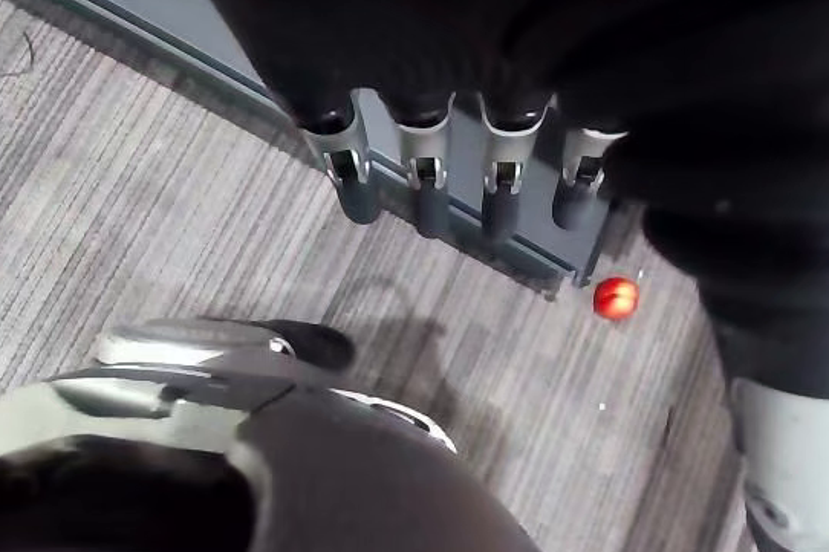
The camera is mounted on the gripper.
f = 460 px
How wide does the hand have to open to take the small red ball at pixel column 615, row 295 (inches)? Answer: about 2.4 inches
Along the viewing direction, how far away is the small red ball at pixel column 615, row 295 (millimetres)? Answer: about 657 millimetres
